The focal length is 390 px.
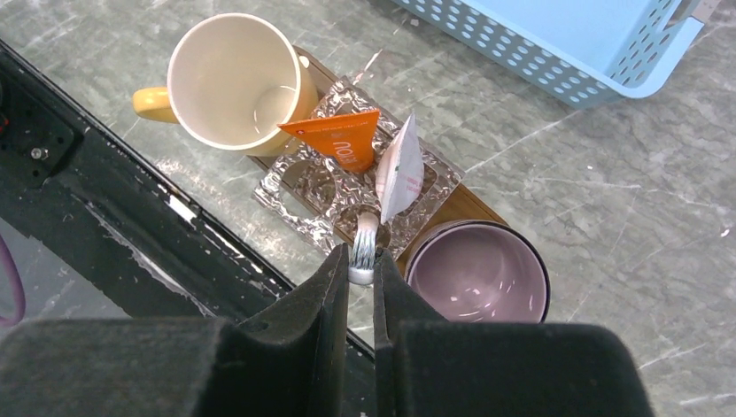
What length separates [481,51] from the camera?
32.9cm

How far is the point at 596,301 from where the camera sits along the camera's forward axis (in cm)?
33.6

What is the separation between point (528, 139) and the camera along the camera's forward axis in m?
0.337

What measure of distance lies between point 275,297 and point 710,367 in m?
0.395

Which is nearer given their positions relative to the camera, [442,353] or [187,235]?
[442,353]

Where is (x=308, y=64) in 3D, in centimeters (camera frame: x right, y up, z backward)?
(-5.0, 12.1, -32.3)

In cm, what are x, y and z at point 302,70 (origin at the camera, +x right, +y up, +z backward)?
(-3.9, 8.2, -22.8)

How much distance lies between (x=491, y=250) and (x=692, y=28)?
0.199 m

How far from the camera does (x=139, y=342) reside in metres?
0.033

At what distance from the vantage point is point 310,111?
24.6 cm

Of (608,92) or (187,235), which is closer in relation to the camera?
(608,92)

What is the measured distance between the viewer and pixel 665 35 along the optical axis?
10.25 inches

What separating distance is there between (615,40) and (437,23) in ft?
0.511

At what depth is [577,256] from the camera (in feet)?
1.104

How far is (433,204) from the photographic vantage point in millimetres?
240

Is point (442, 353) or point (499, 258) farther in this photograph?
point (499, 258)

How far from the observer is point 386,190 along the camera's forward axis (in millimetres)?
164

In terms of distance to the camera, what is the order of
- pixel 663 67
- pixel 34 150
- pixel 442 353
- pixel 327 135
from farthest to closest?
pixel 34 150, pixel 663 67, pixel 327 135, pixel 442 353

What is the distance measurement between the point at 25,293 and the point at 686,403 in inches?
24.74

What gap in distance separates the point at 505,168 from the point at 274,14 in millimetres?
254

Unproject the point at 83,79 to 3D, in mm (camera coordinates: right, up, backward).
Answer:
(-274, 125, -372)

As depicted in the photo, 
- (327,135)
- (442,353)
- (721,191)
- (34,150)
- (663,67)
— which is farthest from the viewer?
(34,150)

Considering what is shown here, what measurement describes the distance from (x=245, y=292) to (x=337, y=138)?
22.5cm
